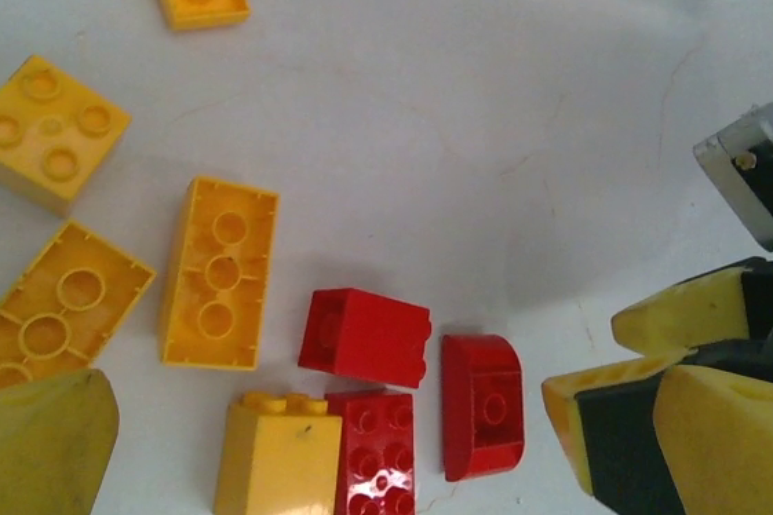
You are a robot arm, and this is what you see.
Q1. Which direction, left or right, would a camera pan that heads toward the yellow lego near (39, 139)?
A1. left

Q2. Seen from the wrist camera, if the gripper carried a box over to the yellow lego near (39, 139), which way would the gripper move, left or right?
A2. left

